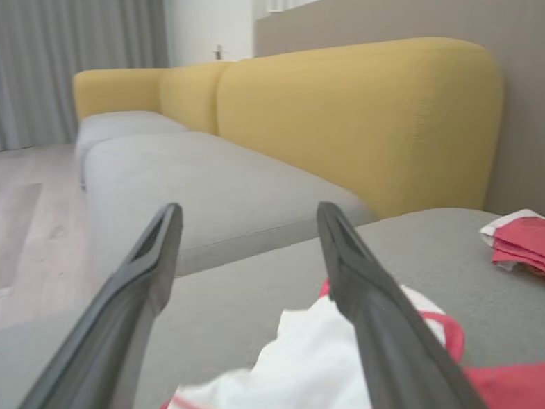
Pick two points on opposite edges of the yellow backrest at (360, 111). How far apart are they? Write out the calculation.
Actual span ~ 41.6 cm
Endpoints: (354, 46), (370, 208)
Span in pixels = sqrt((370 - 354)**2 + (208 - 46)**2) = 163 px
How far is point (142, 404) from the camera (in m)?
0.234
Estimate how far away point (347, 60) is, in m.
0.868
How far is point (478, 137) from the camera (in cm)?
75.3
